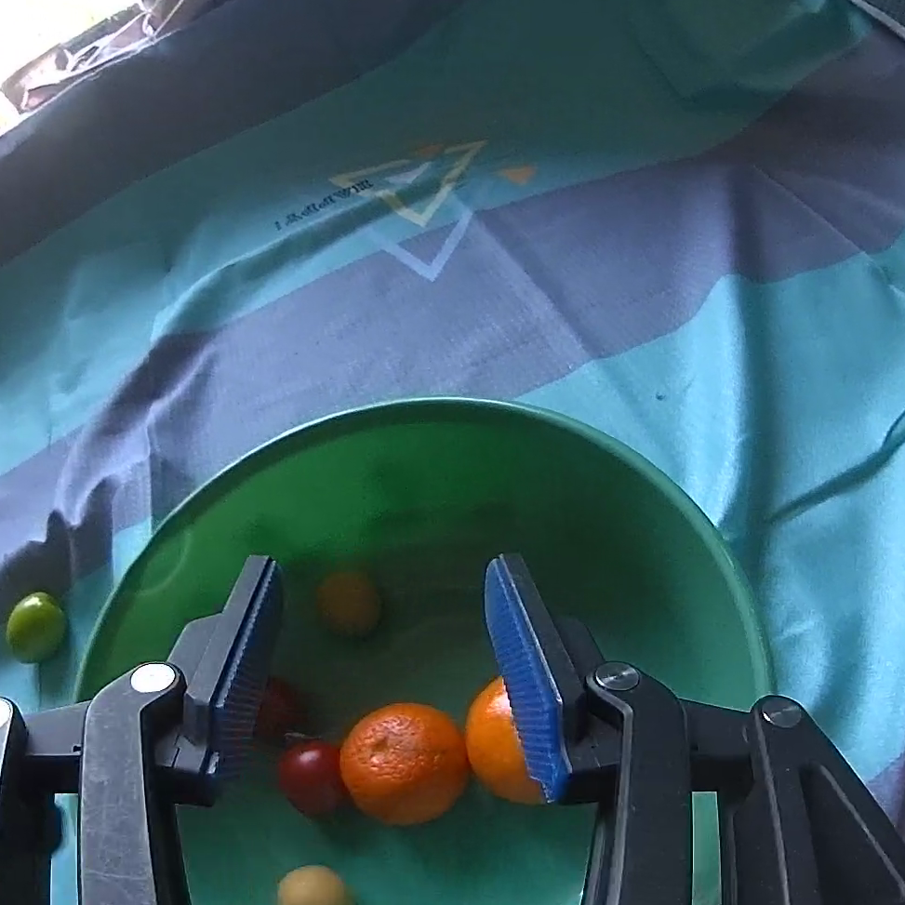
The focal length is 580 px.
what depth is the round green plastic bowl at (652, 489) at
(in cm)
The round green plastic bowl at (652, 489) has a depth from the camera of 14.3 cm.

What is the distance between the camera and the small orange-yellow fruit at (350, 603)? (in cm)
The z-distance from the camera to the small orange-yellow fruit at (350, 603) is 21.6 cm.

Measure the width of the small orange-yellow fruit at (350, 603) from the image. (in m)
Measured across, the small orange-yellow fruit at (350, 603) comes to 0.026 m.

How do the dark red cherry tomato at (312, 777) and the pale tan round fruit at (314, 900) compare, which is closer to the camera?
Comparing the dark red cherry tomato at (312, 777) with the pale tan round fruit at (314, 900), the nearer to the camera is the pale tan round fruit.

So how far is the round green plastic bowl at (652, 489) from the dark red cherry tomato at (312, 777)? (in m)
Going straight from the round green plastic bowl at (652, 489) to the dark red cherry tomato at (312, 777) covers 0.145 m.

